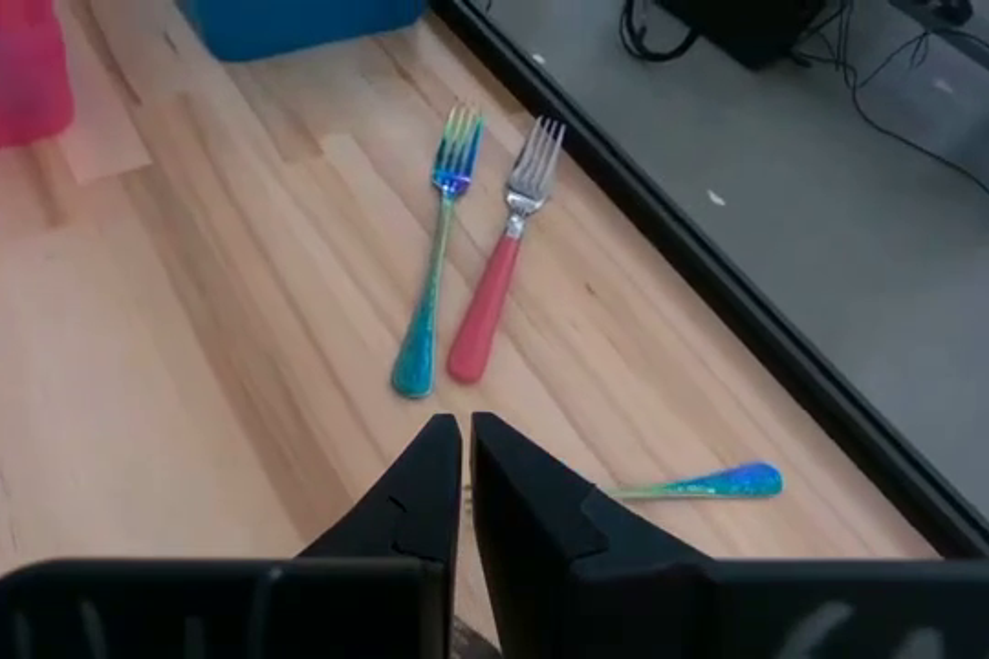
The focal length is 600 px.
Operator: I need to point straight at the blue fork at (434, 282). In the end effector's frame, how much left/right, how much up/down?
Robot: 0.1 cm to the right / 3.4 cm down
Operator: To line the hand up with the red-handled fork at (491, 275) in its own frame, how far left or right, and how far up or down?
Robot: 3.3 cm to the right / 3.2 cm down
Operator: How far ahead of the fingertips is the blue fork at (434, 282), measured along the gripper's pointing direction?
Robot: 22.2 cm
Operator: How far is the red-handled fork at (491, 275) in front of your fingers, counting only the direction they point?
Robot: 23.0 cm
